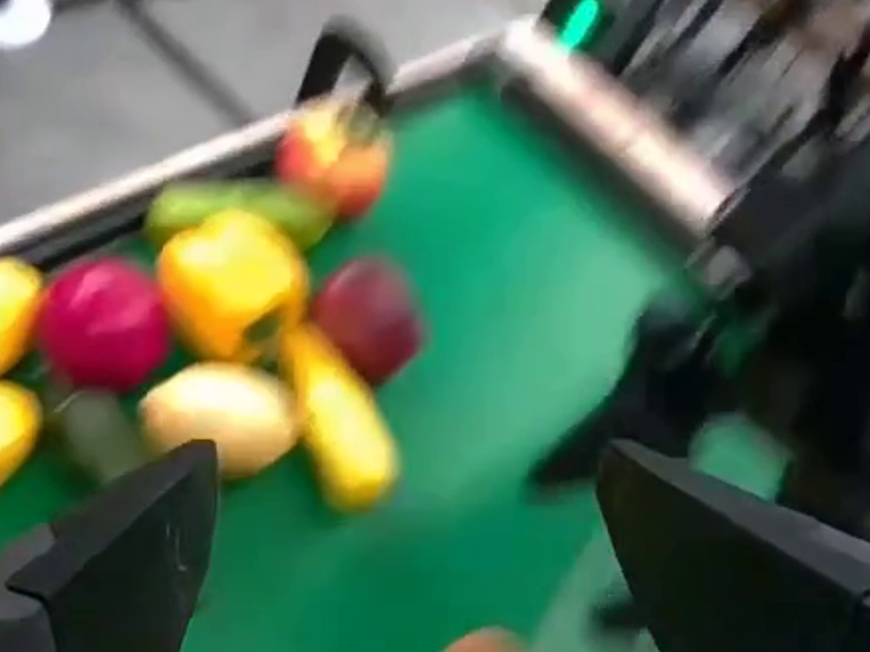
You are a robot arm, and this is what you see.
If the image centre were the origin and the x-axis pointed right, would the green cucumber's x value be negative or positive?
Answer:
Negative.
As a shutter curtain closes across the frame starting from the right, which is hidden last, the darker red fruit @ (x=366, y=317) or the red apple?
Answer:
The red apple.
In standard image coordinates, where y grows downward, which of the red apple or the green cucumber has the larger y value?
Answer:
The red apple.
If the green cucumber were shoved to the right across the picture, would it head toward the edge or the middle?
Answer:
The middle.
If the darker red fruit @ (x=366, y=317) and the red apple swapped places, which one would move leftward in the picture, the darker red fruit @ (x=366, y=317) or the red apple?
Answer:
The darker red fruit.
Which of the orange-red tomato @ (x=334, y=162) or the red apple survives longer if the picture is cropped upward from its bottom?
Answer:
The orange-red tomato.
